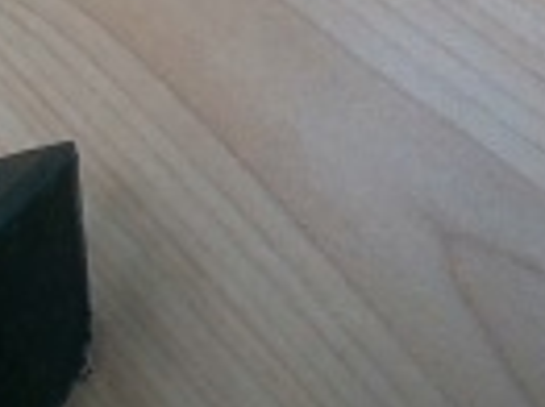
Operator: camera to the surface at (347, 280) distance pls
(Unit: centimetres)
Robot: 10.6
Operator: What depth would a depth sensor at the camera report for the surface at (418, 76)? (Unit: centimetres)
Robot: 11.6
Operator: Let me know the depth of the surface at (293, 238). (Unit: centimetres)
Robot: 10.9
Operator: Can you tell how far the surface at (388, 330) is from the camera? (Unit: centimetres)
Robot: 10.3
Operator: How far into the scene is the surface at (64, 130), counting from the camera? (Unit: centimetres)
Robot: 11.8
